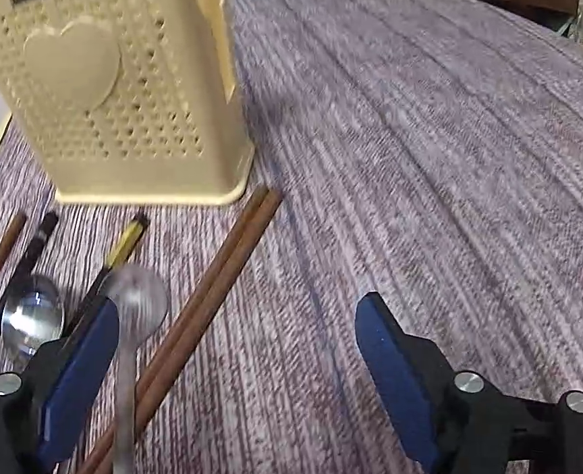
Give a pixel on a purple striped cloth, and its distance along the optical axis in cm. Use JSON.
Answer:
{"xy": [472, 160], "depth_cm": 23.9}

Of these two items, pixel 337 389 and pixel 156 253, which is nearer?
pixel 337 389

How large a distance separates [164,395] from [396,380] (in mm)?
108

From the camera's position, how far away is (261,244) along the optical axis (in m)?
0.213

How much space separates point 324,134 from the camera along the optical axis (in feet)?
0.887

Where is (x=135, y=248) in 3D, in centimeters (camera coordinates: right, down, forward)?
(-8.5, 0.8, 21.7)

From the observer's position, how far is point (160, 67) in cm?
16.9

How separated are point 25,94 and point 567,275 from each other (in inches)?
11.84

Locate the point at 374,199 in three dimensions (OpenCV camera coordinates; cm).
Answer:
(4.6, -2.0, 22.6)

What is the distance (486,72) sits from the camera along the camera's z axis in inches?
12.29

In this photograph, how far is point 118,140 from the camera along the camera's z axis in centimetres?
20.6

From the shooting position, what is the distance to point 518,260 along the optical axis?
0.615 feet

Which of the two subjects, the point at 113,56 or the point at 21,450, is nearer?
the point at 21,450

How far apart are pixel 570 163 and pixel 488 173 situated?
0.221 ft

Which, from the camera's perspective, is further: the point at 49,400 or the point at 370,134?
the point at 370,134

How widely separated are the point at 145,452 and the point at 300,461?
0.199 feet

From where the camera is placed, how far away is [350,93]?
304 mm

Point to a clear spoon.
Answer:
(134, 302)

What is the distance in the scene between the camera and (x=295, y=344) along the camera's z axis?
0.567 ft
